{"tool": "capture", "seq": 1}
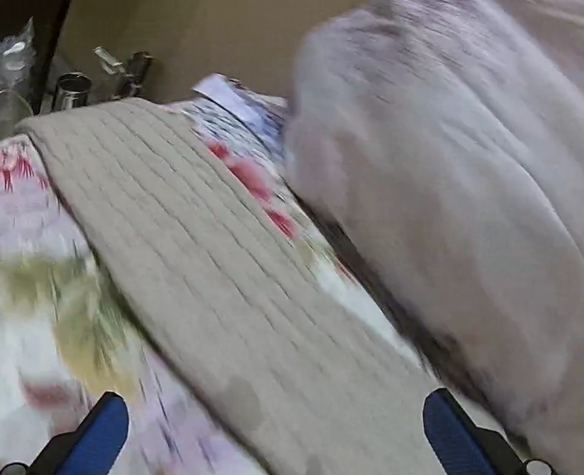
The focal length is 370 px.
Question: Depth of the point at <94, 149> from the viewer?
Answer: Roughly 180 millimetres.

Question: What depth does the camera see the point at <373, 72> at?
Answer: Roughly 218 millimetres.

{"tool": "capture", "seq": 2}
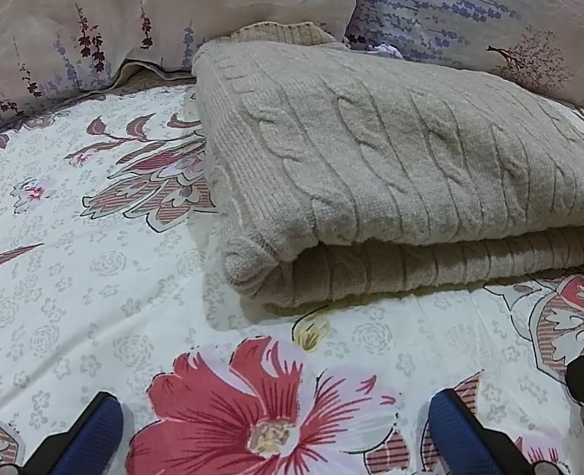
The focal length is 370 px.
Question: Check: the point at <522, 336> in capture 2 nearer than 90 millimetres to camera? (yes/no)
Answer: No.

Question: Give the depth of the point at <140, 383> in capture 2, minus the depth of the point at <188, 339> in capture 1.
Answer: -49 millimetres.

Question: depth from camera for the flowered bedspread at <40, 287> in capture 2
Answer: Roughly 130 millimetres.

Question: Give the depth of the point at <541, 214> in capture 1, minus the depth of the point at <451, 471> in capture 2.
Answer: 88 millimetres.

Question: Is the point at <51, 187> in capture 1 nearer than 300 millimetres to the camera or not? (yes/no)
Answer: Yes.

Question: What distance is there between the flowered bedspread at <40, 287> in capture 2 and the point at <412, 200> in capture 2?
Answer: Roughly 151 millimetres.

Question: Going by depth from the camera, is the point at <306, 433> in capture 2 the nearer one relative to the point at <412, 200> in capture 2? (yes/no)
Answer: Yes.

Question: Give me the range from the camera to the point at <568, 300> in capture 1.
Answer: Roughly 178 millimetres.

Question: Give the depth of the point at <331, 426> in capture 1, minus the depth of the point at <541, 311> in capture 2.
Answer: 38 millimetres.

